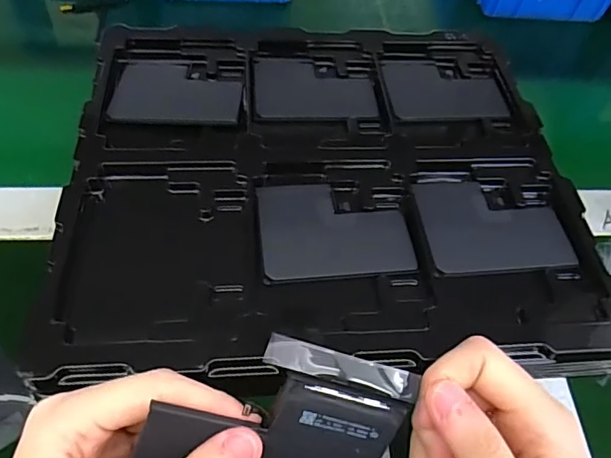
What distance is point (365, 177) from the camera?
0.324 metres

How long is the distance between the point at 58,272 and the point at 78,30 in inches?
13.74

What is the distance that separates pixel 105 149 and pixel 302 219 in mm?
136

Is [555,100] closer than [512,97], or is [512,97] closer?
[512,97]

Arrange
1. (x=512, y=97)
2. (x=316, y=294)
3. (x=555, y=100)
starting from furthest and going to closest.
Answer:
(x=555, y=100)
(x=512, y=97)
(x=316, y=294)

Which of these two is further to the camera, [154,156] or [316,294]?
[154,156]

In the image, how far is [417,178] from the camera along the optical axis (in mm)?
323

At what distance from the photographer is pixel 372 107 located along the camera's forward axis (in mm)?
369

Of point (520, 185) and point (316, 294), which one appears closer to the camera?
point (316, 294)

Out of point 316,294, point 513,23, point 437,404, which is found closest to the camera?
point 437,404

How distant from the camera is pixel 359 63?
1.298 ft

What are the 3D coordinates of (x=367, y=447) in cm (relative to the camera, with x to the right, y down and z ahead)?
(2.4, 8.5, 19.0)

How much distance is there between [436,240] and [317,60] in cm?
18.7

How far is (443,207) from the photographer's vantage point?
0.313 m

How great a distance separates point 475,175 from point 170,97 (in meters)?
0.224

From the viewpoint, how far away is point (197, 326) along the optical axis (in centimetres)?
25.5

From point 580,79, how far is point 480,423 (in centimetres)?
52.6

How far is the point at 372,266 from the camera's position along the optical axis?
0.944 feet

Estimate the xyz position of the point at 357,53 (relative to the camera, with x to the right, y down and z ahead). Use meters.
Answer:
(0.042, -0.143, 0.400)

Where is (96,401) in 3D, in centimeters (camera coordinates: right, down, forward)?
(-7.6, 6.3, 17.7)

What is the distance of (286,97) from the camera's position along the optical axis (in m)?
0.369

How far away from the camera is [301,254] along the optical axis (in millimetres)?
290

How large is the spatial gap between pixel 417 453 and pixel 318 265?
0.380ft
